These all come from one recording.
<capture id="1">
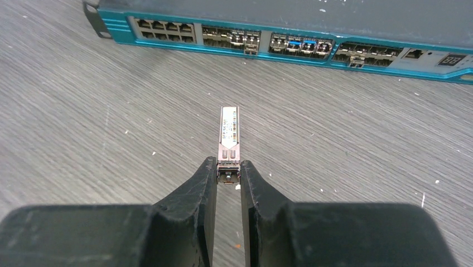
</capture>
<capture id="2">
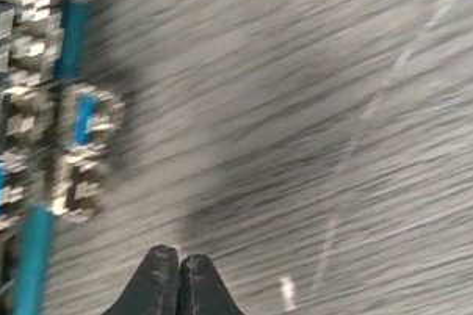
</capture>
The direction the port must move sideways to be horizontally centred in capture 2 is right.
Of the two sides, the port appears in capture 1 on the right.
